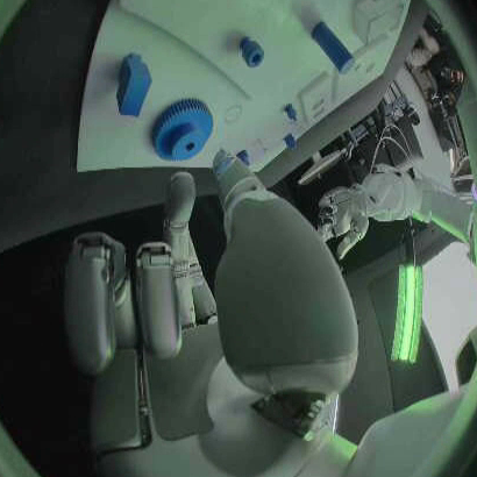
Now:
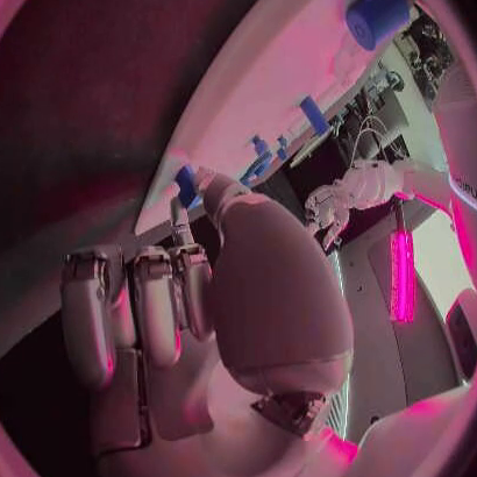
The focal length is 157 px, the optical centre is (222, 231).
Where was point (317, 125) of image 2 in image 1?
[336, 50]
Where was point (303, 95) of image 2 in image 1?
[315, 10]
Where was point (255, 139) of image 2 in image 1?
[244, 40]
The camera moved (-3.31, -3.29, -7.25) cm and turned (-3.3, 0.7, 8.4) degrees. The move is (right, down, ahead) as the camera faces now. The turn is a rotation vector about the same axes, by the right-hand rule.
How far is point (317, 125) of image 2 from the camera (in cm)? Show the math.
Same point in image 1: (336, 50)
Lens distortion: too large to triangulate
Estimated depth ≈ 13.5 cm
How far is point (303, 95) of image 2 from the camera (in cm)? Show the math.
Same point in image 1: (315, 10)
Lens distortion: too large to triangulate
Estimated depth ≈ 12.2 cm
